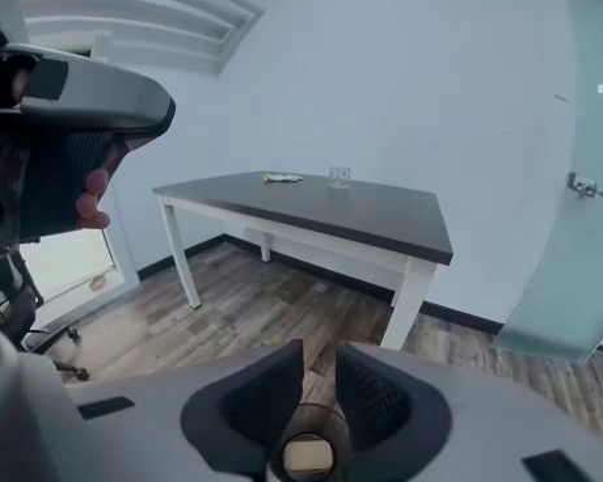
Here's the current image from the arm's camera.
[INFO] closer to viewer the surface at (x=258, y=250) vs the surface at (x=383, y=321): The surface at (x=383, y=321).
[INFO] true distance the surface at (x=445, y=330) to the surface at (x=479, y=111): 1.35 m.
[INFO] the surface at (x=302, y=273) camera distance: 1.71 m.
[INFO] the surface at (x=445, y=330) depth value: 1.08 m.
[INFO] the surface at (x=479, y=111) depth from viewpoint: 0.70 m.
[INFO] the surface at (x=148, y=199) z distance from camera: 1.41 m.
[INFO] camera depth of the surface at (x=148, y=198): 1.41 m.
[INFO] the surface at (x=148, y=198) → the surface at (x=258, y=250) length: 1.09 m.
